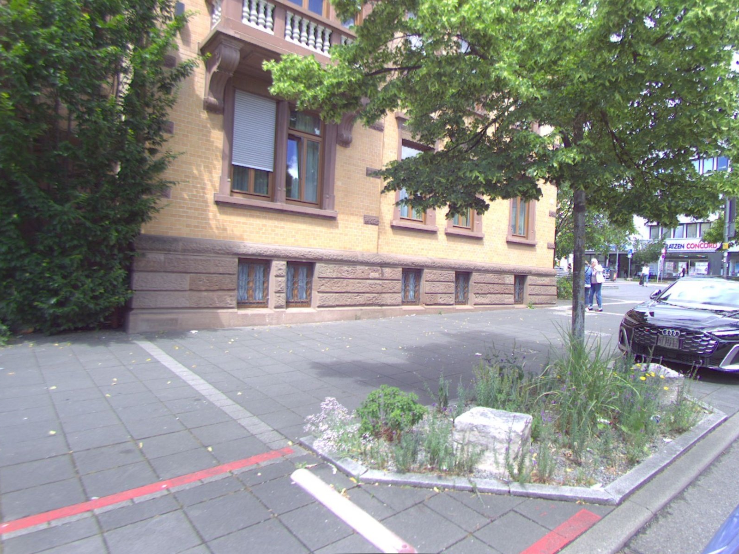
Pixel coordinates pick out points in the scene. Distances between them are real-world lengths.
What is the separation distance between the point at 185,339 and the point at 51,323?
6.58 ft

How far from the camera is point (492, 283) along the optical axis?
534 inches

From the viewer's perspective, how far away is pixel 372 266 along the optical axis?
10.7 metres

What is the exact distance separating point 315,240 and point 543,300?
29.2 feet

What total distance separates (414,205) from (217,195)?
5.39 metres

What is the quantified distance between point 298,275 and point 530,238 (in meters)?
8.39

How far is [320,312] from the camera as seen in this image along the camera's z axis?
9831mm

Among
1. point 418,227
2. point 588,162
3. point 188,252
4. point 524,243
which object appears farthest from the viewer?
point 524,243

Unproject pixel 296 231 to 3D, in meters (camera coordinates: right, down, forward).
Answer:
(-1.51, -0.90, 9.63)

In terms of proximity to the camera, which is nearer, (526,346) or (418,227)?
(526,346)

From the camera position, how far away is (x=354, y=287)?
34.1ft

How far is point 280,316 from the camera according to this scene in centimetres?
928

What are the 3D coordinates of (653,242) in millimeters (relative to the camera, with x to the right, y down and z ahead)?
(31274, -3713, 49091)

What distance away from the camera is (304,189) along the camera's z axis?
9.86m

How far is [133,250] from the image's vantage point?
7748 millimetres

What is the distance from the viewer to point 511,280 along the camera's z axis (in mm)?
14130

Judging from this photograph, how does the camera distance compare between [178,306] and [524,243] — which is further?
[524,243]

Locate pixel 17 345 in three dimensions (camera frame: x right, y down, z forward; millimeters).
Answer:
(-4786, 900, 6484)

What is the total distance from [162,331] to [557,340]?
23.7 ft

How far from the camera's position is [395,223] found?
11.3m

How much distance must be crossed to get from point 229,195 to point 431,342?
14.9ft

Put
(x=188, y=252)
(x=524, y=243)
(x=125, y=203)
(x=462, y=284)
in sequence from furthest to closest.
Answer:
(x=524, y=243)
(x=462, y=284)
(x=188, y=252)
(x=125, y=203)

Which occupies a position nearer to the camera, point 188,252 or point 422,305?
point 188,252
